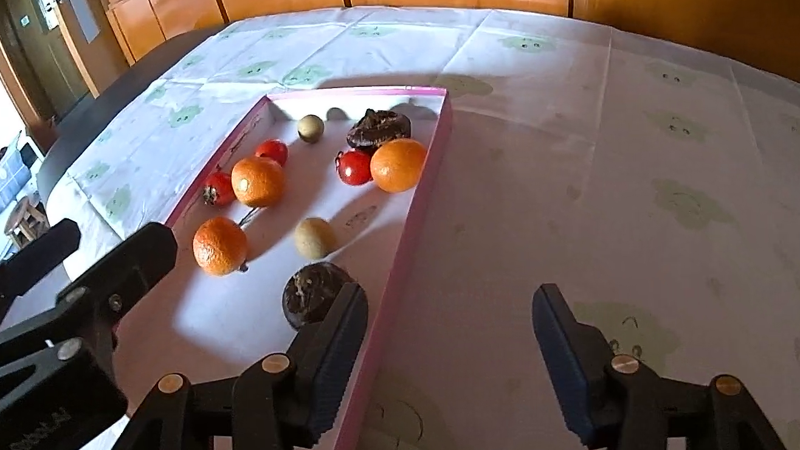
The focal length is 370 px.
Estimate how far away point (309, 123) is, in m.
0.295
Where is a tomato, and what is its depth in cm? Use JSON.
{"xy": [351, 163], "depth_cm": 25.0}
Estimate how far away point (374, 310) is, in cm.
19.9
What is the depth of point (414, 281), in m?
0.212
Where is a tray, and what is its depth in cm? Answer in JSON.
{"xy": [199, 325], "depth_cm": 19.4}
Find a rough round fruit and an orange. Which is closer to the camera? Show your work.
Rough round fruit: pixel (219, 239), depth ≈ 20.1 cm
Orange: pixel (394, 165), depth ≈ 23.6 cm
Compare the depths: 20.1 < 23.6
Closer: rough round fruit
